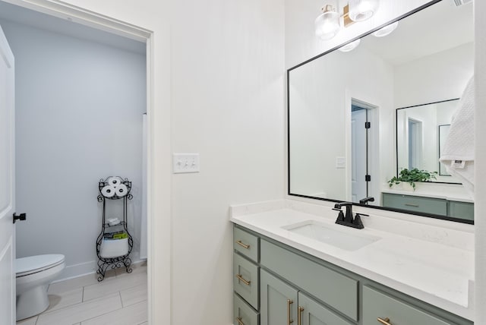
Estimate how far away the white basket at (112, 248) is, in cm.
235.5
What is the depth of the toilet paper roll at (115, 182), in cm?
250.6
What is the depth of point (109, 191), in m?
2.45
